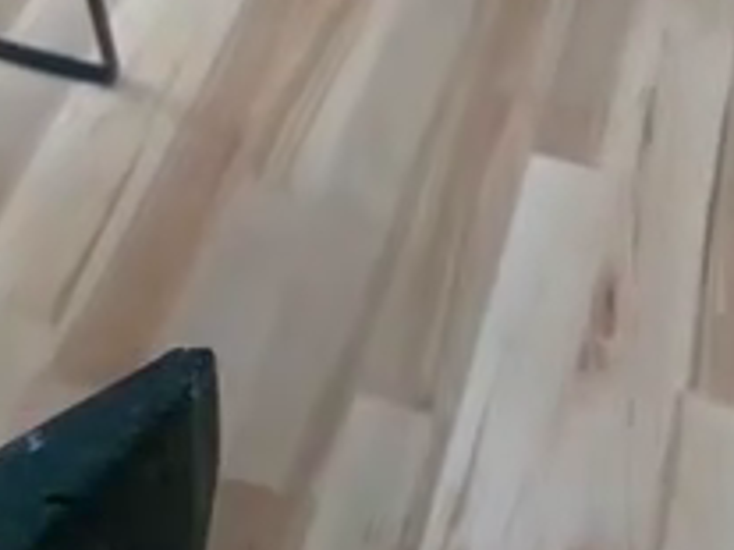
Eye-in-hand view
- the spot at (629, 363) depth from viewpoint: 509 mm
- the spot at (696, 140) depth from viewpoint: 569 mm
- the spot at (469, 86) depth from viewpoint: 581 mm
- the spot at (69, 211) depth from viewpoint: 538 mm
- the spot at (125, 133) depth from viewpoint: 559 mm
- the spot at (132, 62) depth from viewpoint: 580 mm
